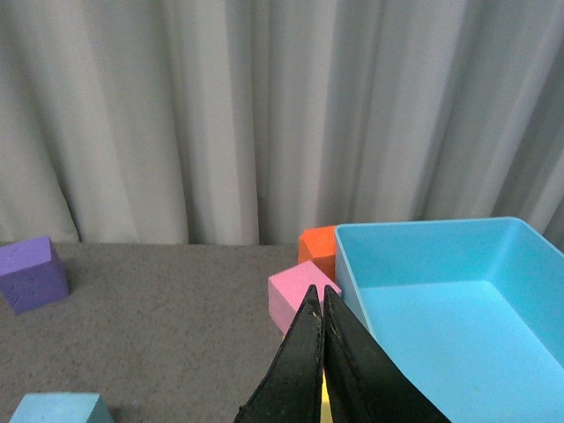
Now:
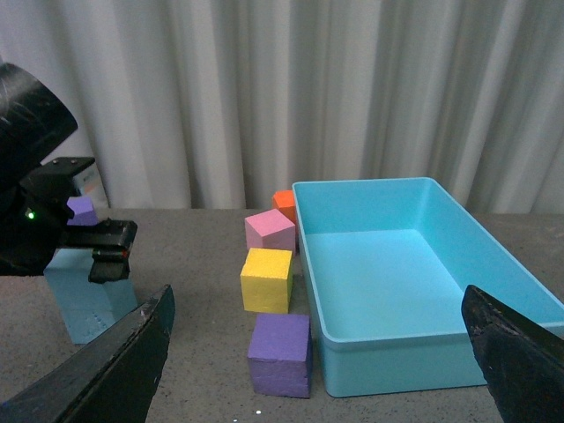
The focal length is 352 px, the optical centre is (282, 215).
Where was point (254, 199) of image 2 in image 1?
[269, 231]
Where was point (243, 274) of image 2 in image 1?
hidden
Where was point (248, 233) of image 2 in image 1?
[273, 297]
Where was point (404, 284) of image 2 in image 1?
[500, 380]
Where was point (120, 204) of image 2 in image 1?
[94, 235]
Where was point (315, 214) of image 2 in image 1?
[360, 264]
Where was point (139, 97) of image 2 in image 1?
[117, 98]
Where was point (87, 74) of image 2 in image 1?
[42, 63]
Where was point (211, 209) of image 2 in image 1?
[214, 245]
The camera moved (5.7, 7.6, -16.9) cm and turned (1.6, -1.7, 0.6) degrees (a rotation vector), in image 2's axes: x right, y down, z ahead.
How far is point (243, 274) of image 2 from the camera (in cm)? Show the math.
Same point in image 1: hidden, so can't triangulate
Estimated depth ≈ 43.4 cm
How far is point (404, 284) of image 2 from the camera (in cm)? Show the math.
Same point in image 1: (500, 380)
Lens distortion: small
With the camera's turn undone = (500, 380) rotated by (-1.6, 1.7, -0.6) degrees = (520, 393)
Disparity in x = 520 − 404 = 116 px
Pixels from centre = 520 − 282 = 238 px
Depth = (focal length × move right − pixels from centre × move ahead) / disparity = (352 × 5.7 − 238 × (-16.9)) / 116 = (2006.4 − (-4022.2)) / 116 = 6028.6 / 116 = 52.0 cm
